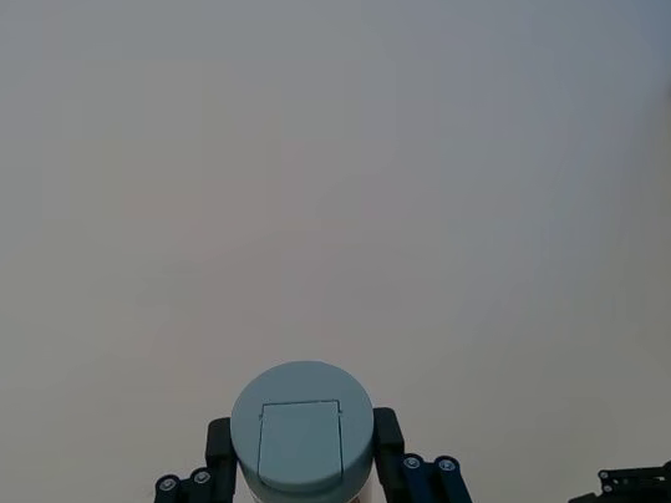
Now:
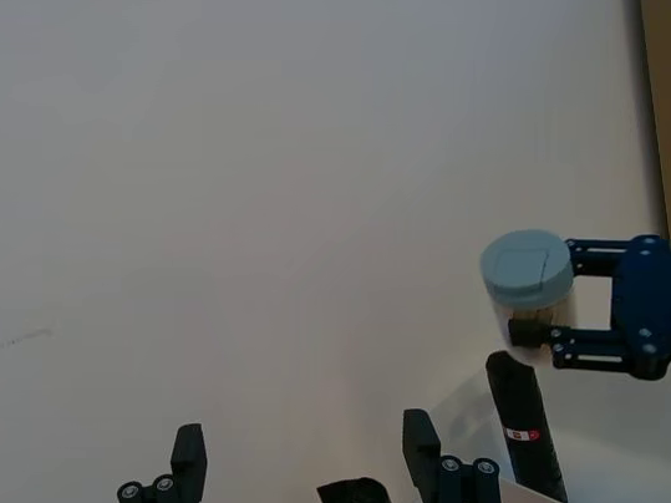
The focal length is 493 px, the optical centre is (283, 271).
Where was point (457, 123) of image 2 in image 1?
[546, 256]
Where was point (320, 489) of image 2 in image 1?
out of view
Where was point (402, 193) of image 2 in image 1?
[505, 327]
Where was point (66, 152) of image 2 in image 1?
[222, 329]
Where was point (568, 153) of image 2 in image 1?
[658, 266]
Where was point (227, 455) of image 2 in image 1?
out of view
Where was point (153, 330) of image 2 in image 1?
hidden
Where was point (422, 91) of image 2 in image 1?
[510, 232]
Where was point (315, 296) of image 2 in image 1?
[438, 435]
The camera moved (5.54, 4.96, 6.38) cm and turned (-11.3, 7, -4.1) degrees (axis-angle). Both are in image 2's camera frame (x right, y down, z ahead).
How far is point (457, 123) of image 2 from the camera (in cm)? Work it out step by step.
Match in image 1: (546, 256)
Lens distortion: small
Without the rotation = (546, 256) rotated by (11.3, -7, 4.1) degrees = (481, 177)
Disparity in y = 177 - 123 = 54 px
Pixels from centre = 177 - 271 = -94 px
Depth = (focal length * move down - pixels from centre * move ahead) / disparity = (493 * 4.96 - (-94) * 6.38) / 54 = (2445.28 - (-599.72)) / 54 = 3045 / 54 = 56.4 cm
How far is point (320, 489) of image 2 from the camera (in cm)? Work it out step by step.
Match in image 1: out of view, so can't triangulate
Estimated depth: about 39.7 cm
